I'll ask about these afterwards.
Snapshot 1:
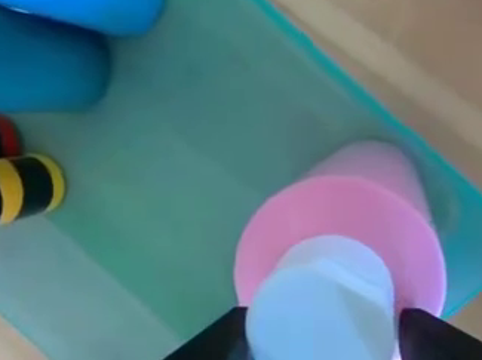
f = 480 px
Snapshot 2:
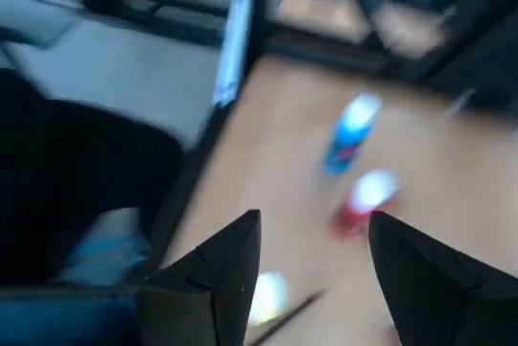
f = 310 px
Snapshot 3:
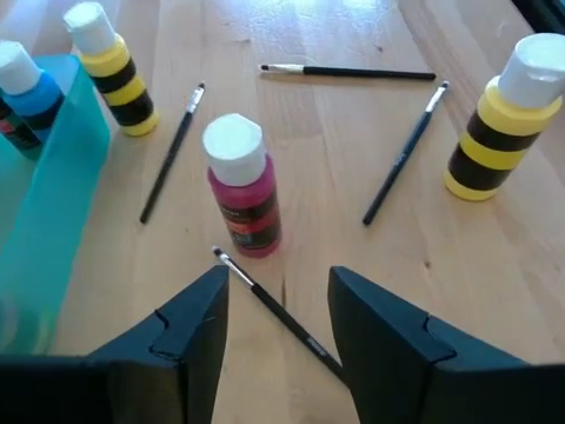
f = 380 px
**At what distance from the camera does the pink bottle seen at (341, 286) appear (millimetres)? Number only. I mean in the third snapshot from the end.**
95

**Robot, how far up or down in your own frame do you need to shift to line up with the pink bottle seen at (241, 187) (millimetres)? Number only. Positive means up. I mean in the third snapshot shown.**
6

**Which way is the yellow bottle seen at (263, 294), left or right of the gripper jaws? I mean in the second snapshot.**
left

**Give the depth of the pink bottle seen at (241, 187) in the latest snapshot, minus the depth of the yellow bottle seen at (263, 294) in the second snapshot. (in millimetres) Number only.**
-32

